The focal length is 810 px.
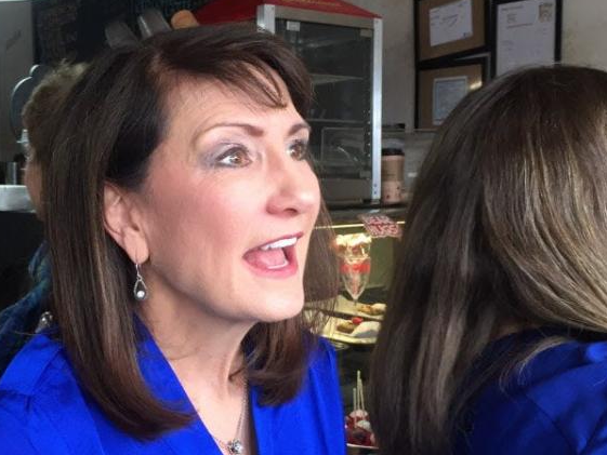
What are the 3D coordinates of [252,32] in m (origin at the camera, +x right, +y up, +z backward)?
(-0.08, 0.30, -1.24)

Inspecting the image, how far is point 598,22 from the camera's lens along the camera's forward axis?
10.9 ft

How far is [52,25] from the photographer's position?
6.46 metres

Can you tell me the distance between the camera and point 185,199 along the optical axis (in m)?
1.11

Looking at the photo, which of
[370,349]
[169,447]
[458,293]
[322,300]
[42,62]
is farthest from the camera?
[42,62]

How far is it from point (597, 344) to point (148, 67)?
73 centimetres

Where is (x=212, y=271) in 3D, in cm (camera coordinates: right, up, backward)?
(-12, -6, -110)

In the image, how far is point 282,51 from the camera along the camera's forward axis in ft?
4.10

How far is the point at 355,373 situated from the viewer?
2.65 m

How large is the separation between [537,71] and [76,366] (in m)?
0.84

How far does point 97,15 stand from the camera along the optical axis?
599 cm

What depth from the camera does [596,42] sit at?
3337mm

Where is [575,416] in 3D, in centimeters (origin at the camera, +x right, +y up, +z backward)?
(34, -24, -105)

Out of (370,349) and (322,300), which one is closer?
(322,300)

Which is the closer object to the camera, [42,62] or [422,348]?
[422,348]

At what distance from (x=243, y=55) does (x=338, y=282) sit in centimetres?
55

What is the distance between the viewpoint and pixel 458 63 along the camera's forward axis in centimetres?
381

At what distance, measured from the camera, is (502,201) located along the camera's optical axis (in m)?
1.25

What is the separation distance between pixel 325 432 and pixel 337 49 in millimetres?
2328

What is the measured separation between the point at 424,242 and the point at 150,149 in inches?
19.6

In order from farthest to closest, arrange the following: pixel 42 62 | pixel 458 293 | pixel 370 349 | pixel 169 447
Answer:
1. pixel 42 62
2. pixel 370 349
3. pixel 458 293
4. pixel 169 447

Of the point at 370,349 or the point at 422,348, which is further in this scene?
the point at 370,349

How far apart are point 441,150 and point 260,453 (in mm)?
565
